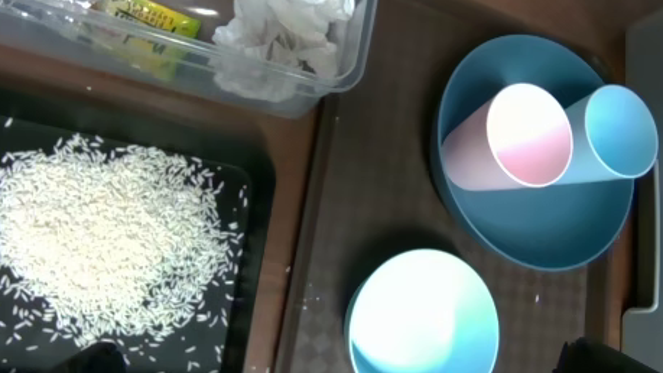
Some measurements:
Could the gripper sweep through the whole right half of the photo and hit the light-blue cup near (611, 119)?
A) yes B) no
-> A
A hand reaching in from which edge of the photo is more likely to knock the pale pink cup near (525, 162), right or left?
A) left B) right
-> B
